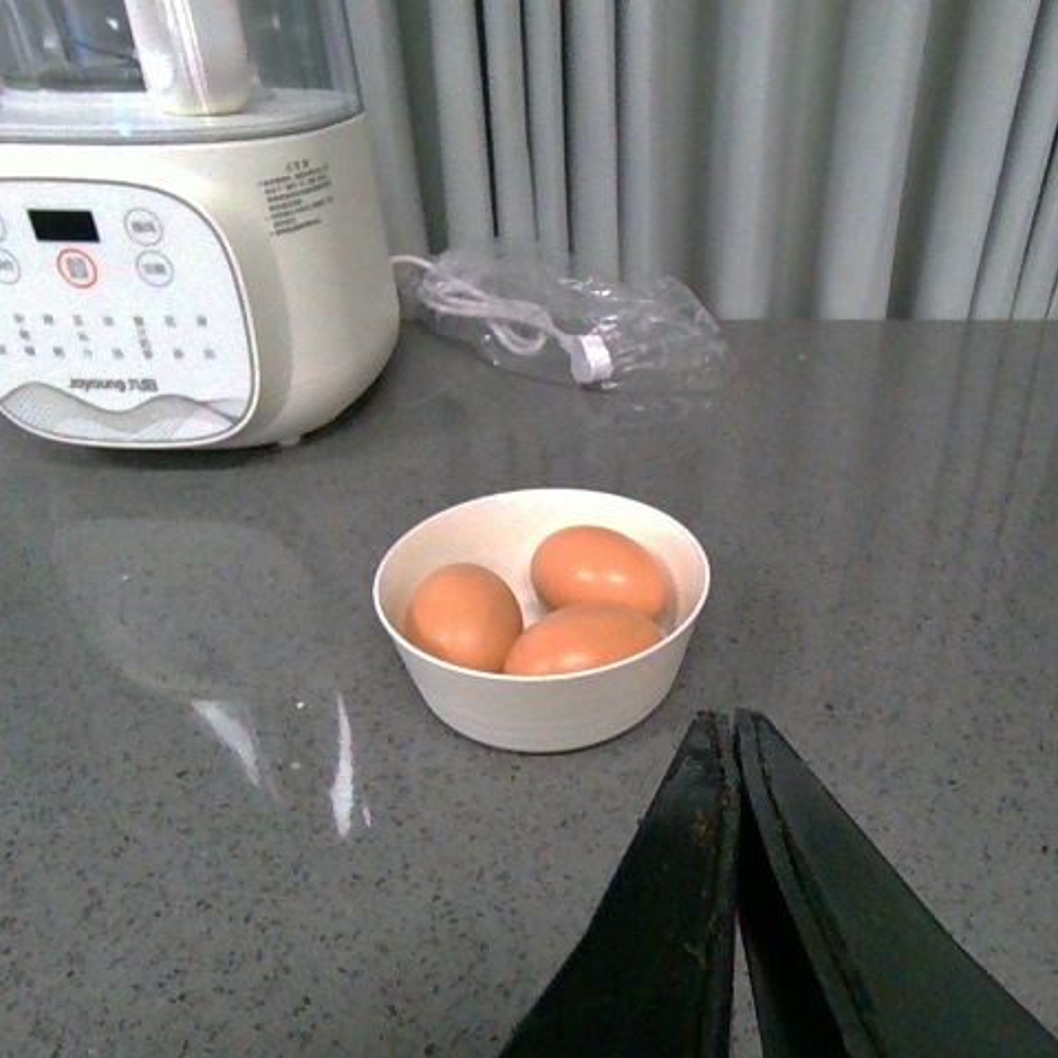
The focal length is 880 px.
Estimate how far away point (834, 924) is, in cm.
6.7
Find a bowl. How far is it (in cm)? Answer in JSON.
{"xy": [574, 710], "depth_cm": 27.9}
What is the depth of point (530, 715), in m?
0.277
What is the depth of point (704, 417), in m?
0.544
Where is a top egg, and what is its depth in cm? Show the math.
Location: (583, 563)
Endpoints: (533, 563), (666, 577)
Apparent size = √((666 - 533)² + (577 - 563)²) = 134 px
True size ≈ 5.3 cm
Distance = focal length · true size / apparent size = 880 · 5.3 / 134 = 34.8 cm
